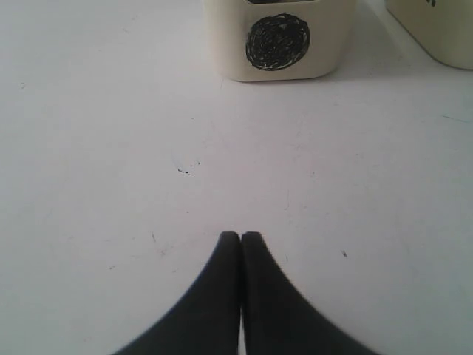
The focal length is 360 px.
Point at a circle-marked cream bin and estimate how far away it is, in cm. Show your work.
Location: (278, 41)
Opposite edges: (210, 40), (346, 40)
Size in pixels = 346 − 210 = 136 px
Actual size ≈ 15.1 cm
Distance = focal length × actual size / size in pixels = 360 × 15.1 / 136 = 40.0 cm
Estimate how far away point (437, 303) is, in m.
0.229
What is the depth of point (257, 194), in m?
0.301
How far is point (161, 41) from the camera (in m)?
0.518
